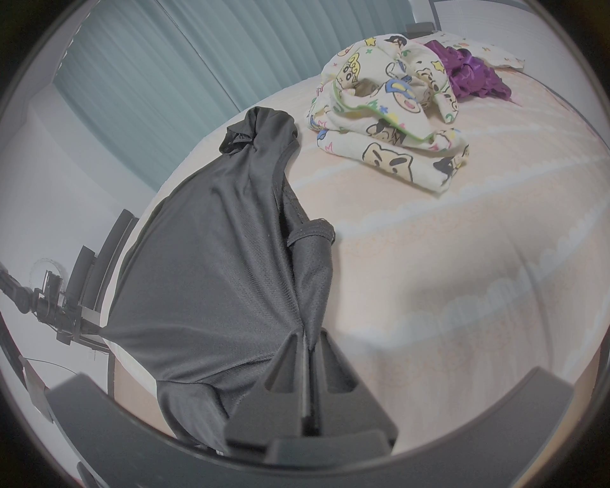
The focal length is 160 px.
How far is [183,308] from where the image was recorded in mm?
131

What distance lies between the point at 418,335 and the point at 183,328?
0.578ft

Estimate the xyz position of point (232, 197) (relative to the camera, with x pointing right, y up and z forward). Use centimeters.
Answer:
(-8.3, 5.5, 17.8)

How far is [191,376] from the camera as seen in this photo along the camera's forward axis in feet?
0.299

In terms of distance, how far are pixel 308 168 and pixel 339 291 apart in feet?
0.458

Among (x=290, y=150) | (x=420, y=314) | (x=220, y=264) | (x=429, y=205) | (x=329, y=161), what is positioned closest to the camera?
(x=420, y=314)

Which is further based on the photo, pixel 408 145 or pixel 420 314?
pixel 408 145

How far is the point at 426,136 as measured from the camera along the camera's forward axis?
0.100 meters

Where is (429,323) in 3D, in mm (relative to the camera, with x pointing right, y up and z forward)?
(65, -41, 68)

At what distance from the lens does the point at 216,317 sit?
11.3 centimetres

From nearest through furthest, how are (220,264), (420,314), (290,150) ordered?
(420,314)
(220,264)
(290,150)

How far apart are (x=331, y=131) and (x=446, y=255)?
0.562 ft

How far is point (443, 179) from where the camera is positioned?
0.310ft

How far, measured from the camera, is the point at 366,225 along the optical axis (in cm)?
11.2

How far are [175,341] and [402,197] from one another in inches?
8.92

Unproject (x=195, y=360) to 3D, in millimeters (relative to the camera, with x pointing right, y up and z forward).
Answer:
(-83, -88, 96)

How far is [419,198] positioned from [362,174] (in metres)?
0.055

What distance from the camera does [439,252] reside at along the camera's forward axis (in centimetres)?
8.2

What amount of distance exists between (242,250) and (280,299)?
0.189 ft

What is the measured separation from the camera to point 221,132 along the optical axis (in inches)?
25.85

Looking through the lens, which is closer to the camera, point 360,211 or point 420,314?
point 420,314

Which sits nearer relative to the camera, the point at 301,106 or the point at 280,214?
the point at 280,214

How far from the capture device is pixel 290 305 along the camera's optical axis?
0.305 feet
